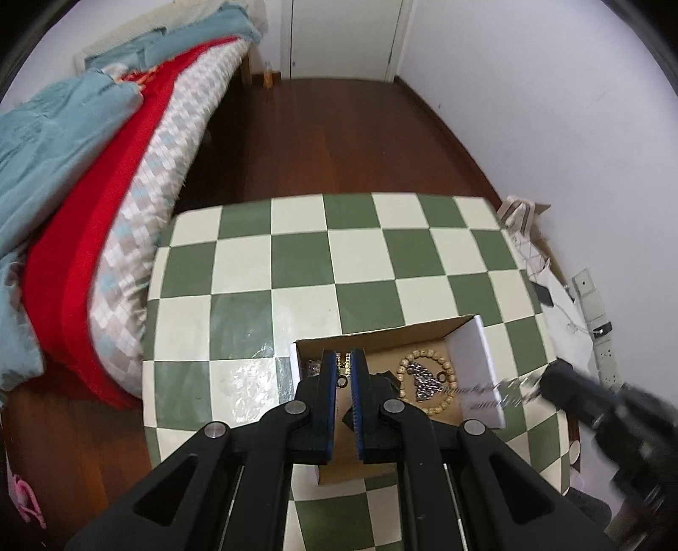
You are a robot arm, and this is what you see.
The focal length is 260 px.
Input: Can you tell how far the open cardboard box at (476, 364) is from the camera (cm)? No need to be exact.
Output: 22 centimetres
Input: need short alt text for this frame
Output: Gripper above a box of jewellery on a checked table
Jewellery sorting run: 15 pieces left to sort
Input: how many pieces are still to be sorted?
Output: 15 pieces
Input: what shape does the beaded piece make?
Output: It makes a rough ring.
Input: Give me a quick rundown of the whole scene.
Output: A black gripper is over an open cardboard box of jewellery on a green-and-white checked table. A bed with red and blue covers is on the left, and a pale door is at the far end of the dark wood floor. On the right there's a blurry black gripper-like part with a chain near its tip, and sockets on the wall.
